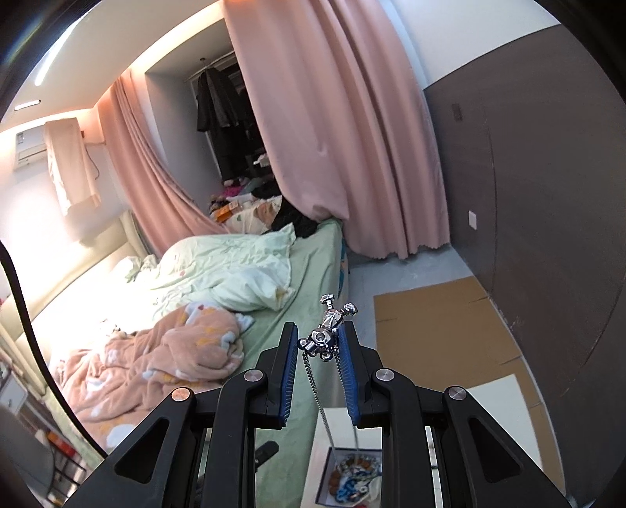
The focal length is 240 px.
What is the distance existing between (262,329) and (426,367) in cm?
69.8

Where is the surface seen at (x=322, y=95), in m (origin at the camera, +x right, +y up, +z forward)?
(0.039, 1.072, 1.208)

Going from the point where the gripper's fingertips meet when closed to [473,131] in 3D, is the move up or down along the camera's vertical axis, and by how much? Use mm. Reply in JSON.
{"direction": "up", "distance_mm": 668}

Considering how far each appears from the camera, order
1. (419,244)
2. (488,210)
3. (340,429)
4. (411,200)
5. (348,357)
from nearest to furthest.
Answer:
(348,357), (340,429), (488,210), (411,200), (419,244)

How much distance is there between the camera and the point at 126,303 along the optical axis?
1250 millimetres

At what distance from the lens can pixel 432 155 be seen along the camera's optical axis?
4.204 feet

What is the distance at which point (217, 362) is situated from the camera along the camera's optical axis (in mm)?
548

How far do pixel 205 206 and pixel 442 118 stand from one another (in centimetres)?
203.1

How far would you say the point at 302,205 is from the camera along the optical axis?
4.571ft

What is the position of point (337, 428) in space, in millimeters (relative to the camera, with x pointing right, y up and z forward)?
(43, -318, 404)

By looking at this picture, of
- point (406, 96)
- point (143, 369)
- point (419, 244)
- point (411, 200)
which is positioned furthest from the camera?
point (419, 244)

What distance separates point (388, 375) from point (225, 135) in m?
2.163

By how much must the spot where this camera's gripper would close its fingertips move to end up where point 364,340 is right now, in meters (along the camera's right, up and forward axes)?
(0.241, -0.325, 1.031)

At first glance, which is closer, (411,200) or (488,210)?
(488,210)

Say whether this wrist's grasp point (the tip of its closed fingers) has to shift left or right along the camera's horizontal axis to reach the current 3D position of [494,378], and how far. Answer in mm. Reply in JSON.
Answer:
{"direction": "right", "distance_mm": 712}

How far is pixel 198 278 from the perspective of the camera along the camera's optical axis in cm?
108.3

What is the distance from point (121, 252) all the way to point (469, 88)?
2.714 metres

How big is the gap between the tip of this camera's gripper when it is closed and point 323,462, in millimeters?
389

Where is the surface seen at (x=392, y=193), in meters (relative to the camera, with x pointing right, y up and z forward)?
(0.473, 0.470, 1.399)

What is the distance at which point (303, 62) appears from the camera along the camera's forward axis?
3.641 ft

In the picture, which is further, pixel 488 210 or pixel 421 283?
pixel 421 283

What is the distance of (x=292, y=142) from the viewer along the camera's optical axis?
1308 mm

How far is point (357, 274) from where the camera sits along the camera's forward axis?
1.718 meters

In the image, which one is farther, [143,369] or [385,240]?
[385,240]

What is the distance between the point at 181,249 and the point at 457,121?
1.910 metres

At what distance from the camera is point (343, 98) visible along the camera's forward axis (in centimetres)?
117.4

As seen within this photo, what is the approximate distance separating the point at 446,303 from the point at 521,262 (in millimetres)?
528
